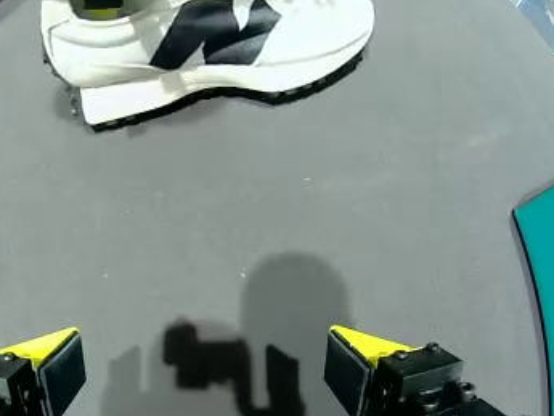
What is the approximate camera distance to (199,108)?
10.84 inches

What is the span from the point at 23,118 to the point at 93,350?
0.769 ft

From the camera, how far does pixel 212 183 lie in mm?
252

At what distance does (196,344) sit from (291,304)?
0.228ft

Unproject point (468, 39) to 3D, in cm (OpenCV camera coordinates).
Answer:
(26.6, -21.6, 36.1)

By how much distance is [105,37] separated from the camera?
7.51 inches

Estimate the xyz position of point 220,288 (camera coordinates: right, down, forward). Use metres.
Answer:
(-0.037, 0.055, 0.225)

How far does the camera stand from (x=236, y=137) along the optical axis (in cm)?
26.8

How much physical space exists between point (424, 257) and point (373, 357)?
0.183 m

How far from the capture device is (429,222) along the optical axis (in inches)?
10.26

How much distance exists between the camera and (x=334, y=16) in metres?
0.261

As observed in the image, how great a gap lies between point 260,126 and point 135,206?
0.119 metres

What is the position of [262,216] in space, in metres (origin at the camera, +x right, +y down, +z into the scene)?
(-0.010, 0.006, 0.247)

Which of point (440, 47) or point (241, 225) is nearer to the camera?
point (241, 225)

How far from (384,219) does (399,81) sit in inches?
5.90

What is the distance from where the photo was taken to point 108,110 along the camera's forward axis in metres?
0.241

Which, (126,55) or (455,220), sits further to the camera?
(455,220)

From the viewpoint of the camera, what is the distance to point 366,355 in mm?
91

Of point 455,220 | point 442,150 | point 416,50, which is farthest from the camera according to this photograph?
point 416,50

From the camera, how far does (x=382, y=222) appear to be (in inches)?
10.08

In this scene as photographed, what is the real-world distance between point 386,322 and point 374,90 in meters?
0.204

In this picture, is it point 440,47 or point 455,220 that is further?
point 440,47

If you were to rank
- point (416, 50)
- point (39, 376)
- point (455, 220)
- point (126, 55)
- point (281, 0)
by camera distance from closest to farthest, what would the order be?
1. point (39, 376)
2. point (126, 55)
3. point (281, 0)
4. point (455, 220)
5. point (416, 50)
